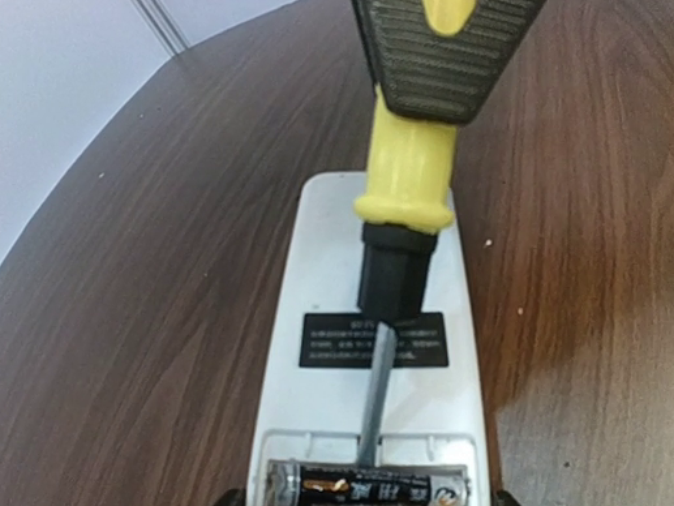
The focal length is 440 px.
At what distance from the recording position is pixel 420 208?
0.252ft

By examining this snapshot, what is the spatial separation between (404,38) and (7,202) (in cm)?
59.2

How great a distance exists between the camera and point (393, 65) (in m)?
0.07

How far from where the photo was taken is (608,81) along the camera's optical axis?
174 mm

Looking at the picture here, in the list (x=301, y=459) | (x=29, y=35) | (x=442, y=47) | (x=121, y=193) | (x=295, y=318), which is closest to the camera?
(x=442, y=47)

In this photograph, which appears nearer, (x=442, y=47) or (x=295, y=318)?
(x=442, y=47)

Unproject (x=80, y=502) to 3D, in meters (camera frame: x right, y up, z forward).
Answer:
(-0.116, -0.107, 0.150)

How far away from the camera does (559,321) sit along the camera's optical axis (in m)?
0.12

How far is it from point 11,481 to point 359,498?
0.754ft

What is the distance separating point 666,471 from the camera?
0.251 feet

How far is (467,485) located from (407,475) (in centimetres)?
1.4

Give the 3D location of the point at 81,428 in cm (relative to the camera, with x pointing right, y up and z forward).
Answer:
(-12.7, -8.3, 17.9)

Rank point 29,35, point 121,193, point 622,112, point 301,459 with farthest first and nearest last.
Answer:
point 29,35
point 121,193
point 622,112
point 301,459

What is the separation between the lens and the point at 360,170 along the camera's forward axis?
0.21 meters

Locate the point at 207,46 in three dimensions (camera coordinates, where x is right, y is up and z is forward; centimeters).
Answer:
(-19.3, 30.7, 58.7)

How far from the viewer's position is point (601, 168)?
0.474 ft

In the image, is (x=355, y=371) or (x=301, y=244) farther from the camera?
(x=301, y=244)

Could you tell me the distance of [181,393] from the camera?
6.46 inches

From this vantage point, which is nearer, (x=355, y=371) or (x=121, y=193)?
(x=355, y=371)

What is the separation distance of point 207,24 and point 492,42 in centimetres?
72.7

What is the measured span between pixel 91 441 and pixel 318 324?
0.14 metres

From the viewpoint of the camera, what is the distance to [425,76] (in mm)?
70

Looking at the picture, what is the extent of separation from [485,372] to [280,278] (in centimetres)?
9.5
